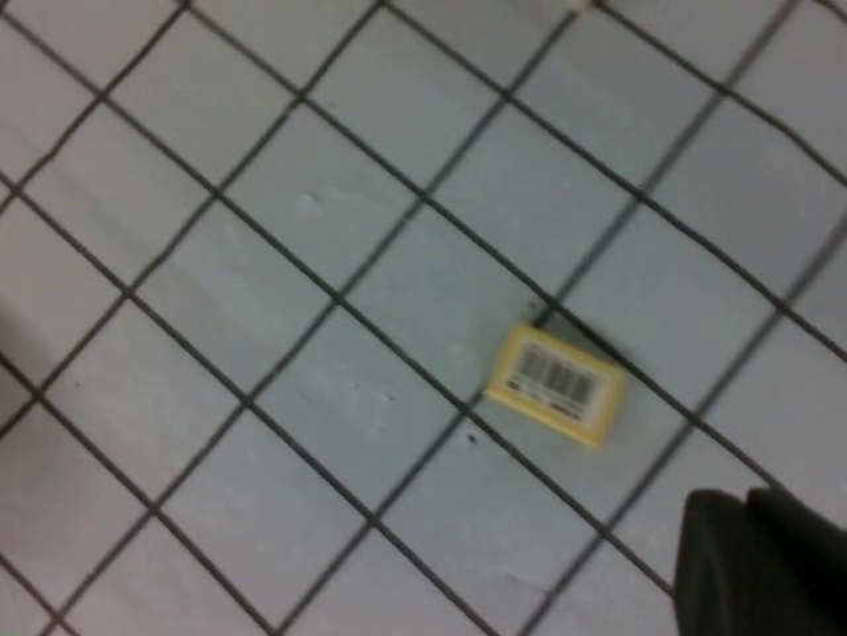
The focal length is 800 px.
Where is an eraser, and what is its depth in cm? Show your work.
Pixel: (545, 378)
Opposite edges: (498, 357), (615, 411)
Size in pixels = sqrt((615 - 498)**2 + (411 - 357)**2) = 129 px
Actual size ~ 3.8 cm
Distance = focal length * actual size / size in pixels = 800 * 3.8 / 129 = 23.6 cm
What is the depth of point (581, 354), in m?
0.240
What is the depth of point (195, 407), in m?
0.246
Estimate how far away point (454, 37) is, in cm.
26.1
